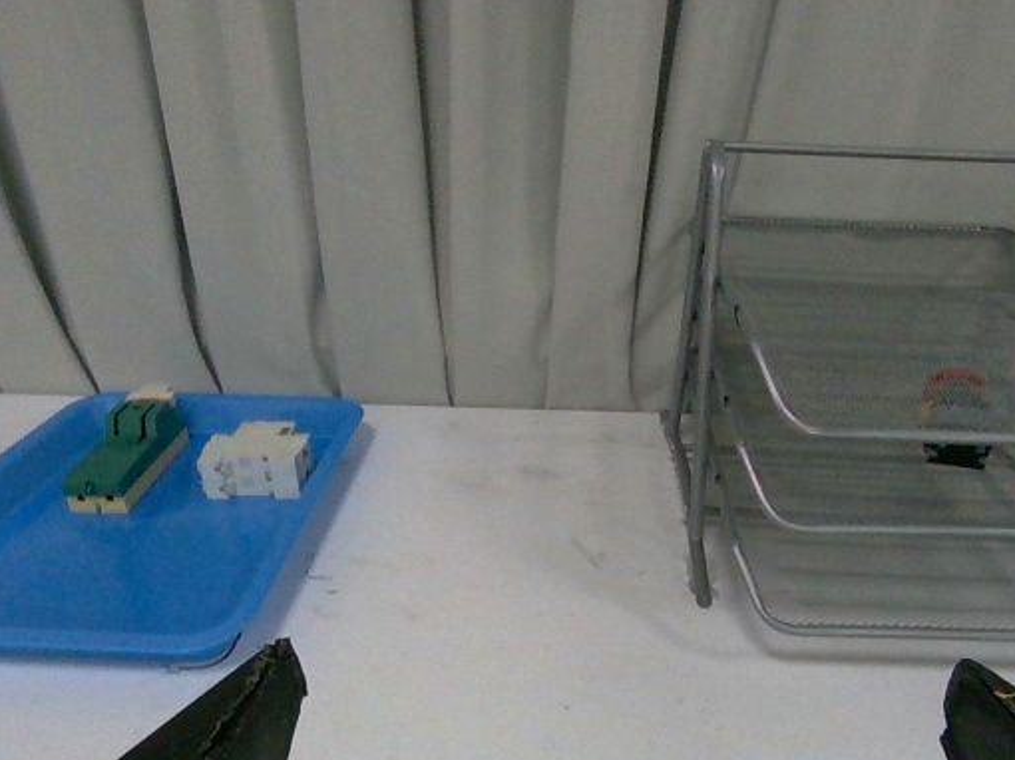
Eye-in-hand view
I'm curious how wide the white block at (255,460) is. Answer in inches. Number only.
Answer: 3.3
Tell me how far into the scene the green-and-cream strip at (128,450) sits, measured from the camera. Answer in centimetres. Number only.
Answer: 62.8
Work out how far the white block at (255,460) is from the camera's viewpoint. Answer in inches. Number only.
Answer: 23.7
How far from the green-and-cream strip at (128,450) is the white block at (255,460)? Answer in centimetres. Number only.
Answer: 11.4
